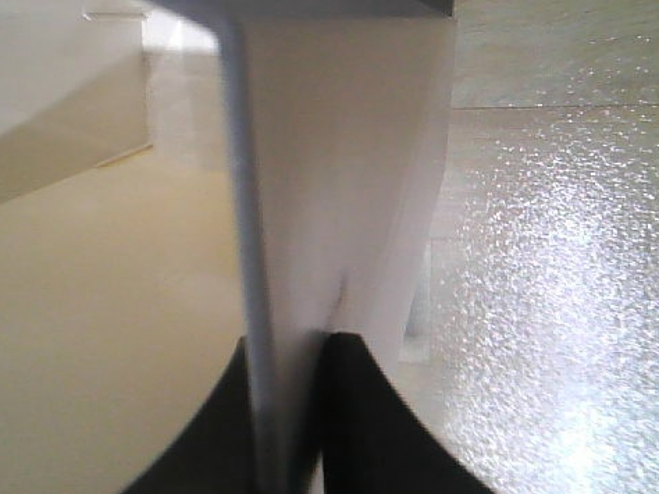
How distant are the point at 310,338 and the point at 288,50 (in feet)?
0.14

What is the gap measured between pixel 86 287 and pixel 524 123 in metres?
0.45

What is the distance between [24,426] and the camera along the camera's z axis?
0.847 ft

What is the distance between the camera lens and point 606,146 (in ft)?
2.10

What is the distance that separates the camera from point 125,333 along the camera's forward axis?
1.087 feet

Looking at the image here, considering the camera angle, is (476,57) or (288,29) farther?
(476,57)

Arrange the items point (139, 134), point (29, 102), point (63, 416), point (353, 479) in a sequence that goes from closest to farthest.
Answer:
point (353, 479)
point (63, 416)
point (29, 102)
point (139, 134)

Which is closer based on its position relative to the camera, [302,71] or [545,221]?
[302,71]

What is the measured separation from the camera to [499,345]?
2.235 feet

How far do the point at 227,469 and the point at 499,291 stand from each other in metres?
0.62

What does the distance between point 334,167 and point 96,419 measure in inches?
7.53

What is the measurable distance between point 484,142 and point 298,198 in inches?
23.24

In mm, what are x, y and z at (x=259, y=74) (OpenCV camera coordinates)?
(-9, -21, 84)

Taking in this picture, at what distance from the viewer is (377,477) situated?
0.08m

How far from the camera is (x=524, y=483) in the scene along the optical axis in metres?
0.69

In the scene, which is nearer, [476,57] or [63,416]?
[63,416]

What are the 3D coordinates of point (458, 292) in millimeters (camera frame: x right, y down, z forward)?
(126, 45, 687)

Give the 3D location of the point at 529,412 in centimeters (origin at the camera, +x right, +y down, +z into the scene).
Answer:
(19.0, 15.7, 68.0)

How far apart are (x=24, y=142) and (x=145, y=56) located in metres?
0.19

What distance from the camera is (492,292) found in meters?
0.68

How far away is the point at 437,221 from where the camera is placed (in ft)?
2.24

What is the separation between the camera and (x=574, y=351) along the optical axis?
0.66m

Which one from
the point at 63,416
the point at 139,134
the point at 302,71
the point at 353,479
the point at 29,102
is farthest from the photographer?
the point at 139,134
